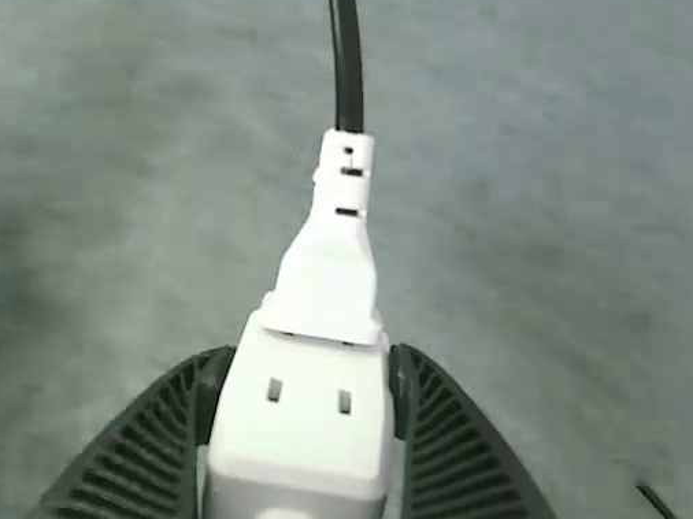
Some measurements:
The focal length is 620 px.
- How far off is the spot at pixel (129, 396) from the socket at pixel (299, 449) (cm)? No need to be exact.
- 22 centimetres.
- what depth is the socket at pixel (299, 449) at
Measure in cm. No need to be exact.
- 10 centimetres.
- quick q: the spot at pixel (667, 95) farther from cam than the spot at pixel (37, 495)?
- Yes.
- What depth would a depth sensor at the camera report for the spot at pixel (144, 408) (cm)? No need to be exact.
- 10 centimetres.
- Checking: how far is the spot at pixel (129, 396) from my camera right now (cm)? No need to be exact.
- 29 centimetres.
